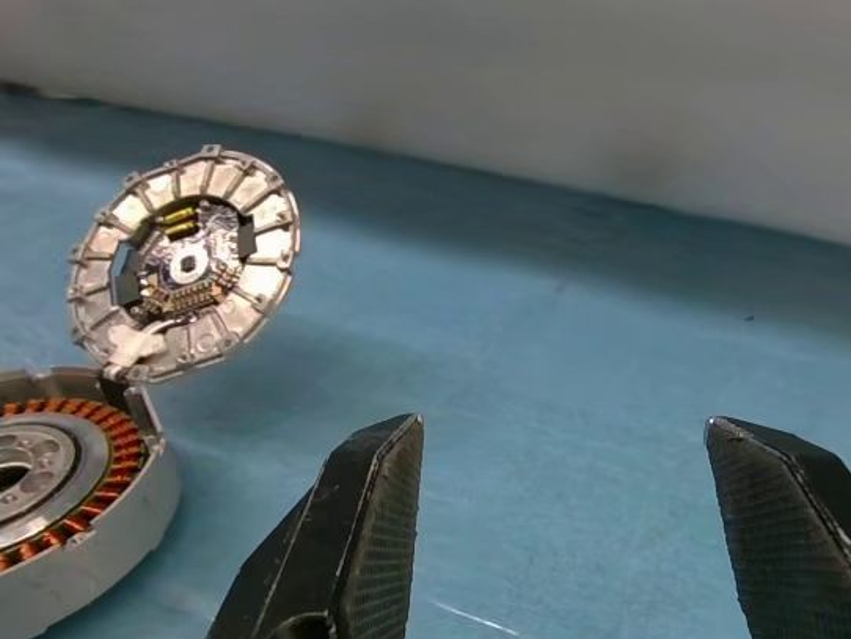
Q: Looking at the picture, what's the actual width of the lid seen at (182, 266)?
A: Approximately 91 millimeters.
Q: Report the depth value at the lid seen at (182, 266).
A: Approximately 228 millimeters.
